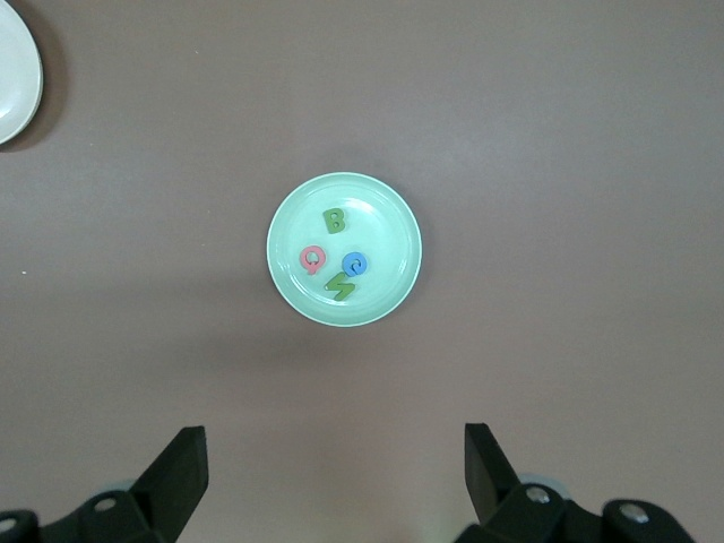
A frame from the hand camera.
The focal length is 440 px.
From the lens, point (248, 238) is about 23.1 in away.
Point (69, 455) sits 25.1 in from the camera.
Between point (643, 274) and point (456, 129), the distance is 12.5 in.
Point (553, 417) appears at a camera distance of 24.2 in.
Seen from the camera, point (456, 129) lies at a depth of 22.1 in.
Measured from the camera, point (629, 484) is 24.7 in away.
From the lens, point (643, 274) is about 22.9 in away.
